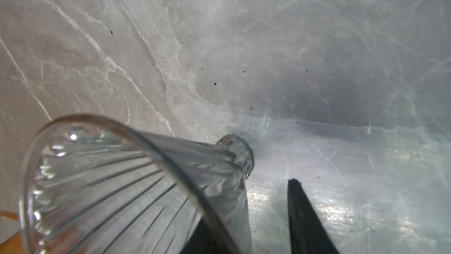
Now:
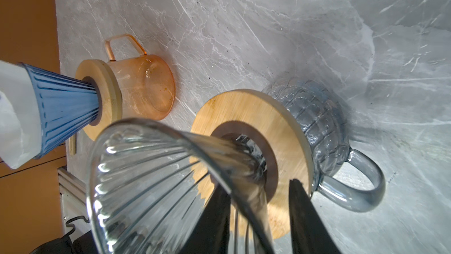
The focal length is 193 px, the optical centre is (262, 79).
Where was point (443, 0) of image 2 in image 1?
[393, 234]
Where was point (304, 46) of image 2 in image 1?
hidden
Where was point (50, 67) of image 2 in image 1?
out of view
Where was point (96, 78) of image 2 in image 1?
out of view
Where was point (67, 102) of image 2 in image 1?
out of view
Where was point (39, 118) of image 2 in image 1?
out of view
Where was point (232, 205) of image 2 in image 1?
on the gripper
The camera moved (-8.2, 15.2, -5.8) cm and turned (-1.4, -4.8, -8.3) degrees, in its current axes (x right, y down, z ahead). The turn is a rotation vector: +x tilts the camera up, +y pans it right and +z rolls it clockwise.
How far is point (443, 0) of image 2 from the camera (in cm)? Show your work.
Match in image 1: (393, 234)
Lens distortion: small, but non-square pixels can throw off triangulation
Estimated depth ≈ 16.2 cm
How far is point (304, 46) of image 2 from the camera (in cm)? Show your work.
Match in image 1: hidden, so can't triangulate
Estimated depth ≈ 21.8 cm
